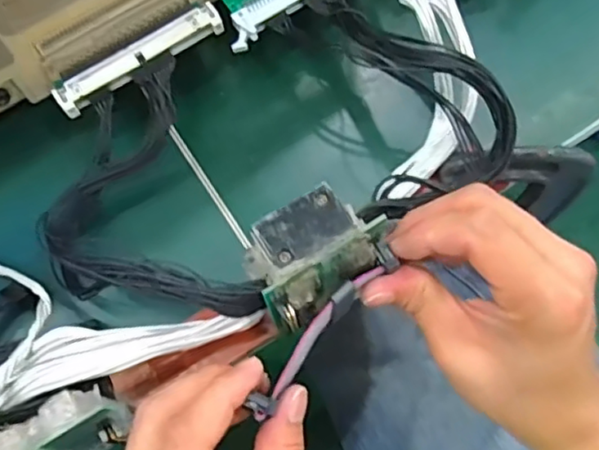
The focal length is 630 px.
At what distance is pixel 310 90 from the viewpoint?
15.44 inches

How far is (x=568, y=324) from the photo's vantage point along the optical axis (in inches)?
9.99

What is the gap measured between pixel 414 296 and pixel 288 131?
0.459 ft

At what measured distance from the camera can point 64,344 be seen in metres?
0.298

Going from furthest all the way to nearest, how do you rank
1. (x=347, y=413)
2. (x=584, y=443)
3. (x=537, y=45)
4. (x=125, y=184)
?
(x=347, y=413) > (x=537, y=45) > (x=125, y=184) > (x=584, y=443)

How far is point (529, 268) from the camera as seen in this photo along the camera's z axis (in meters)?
0.253

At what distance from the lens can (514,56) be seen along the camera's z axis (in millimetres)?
397

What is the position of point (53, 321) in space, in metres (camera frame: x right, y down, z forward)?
(-0.132, 0.052, 0.338)

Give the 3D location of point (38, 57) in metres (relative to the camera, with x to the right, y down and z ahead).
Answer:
(-0.141, -0.090, 0.341)

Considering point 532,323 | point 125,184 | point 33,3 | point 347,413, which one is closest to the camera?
point 532,323

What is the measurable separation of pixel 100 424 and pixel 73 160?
0.543 ft

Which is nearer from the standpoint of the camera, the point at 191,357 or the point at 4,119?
the point at 191,357

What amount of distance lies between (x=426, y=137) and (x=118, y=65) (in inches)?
7.07

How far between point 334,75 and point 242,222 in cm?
11.3

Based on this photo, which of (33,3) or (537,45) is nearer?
(33,3)

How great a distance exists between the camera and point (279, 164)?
37.4 cm

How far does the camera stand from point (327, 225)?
0.274 meters

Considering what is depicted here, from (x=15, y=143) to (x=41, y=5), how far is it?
0.094 metres

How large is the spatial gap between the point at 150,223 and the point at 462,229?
183mm

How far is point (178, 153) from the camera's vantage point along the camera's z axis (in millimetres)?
374

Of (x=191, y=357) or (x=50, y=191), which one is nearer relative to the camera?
(x=191, y=357)

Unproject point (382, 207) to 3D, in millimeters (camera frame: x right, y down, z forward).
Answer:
(40, -9, 309)

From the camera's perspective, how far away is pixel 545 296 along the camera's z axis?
0.821 feet
